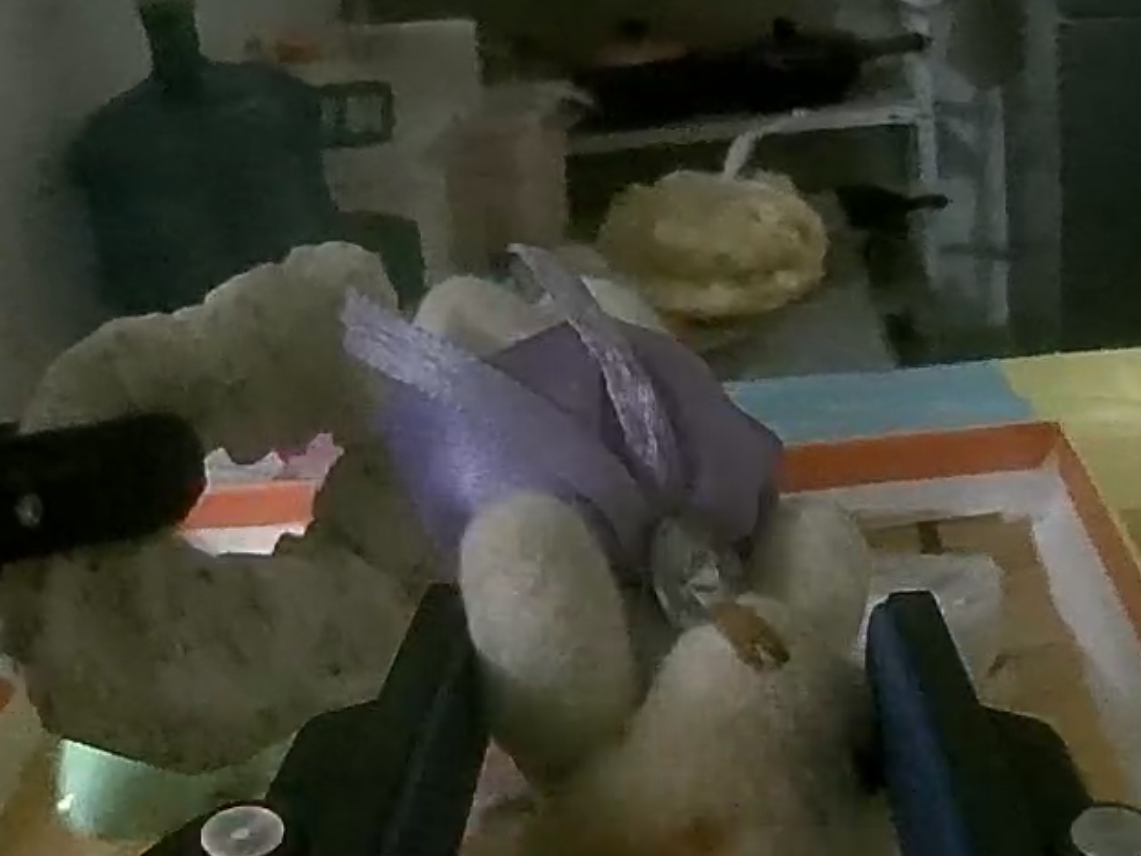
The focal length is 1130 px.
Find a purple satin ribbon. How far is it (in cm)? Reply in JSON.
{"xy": [606, 414], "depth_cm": 13.3}
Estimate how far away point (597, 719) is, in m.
0.107
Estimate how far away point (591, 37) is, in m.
2.132
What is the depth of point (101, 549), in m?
0.156
